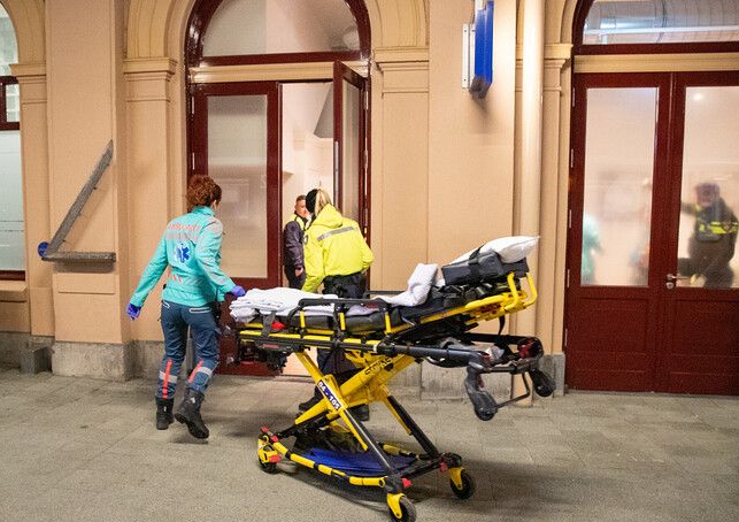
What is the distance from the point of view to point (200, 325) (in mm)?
4272

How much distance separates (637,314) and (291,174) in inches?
208

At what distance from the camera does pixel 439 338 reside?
10.1 ft

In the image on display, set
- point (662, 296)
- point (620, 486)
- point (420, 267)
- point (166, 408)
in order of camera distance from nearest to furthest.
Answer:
point (420, 267) → point (620, 486) → point (166, 408) → point (662, 296)

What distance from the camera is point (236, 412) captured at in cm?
493

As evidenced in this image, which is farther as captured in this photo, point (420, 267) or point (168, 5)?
point (168, 5)

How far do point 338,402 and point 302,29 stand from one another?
156 inches

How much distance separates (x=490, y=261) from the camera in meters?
2.77

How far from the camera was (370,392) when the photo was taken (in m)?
3.46

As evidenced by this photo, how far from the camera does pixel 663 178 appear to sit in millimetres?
5374

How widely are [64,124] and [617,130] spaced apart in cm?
540

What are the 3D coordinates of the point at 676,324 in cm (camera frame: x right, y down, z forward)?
(294, 61, 546)

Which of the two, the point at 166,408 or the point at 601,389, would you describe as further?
the point at 601,389

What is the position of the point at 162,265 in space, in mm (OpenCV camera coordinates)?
(-1571, 30, 4458)

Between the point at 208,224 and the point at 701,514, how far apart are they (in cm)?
362

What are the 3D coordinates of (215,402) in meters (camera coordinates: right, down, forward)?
(-1.36, 1.26, 5.19)

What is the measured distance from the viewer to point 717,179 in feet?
17.6

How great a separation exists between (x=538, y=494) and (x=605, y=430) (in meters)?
1.38

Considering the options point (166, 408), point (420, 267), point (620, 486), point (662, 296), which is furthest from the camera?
point (662, 296)

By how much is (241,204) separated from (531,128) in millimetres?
2995

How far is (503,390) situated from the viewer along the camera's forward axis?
5150 millimetres

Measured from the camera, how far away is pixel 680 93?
5297 mm

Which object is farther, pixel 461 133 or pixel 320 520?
pixel 461 133
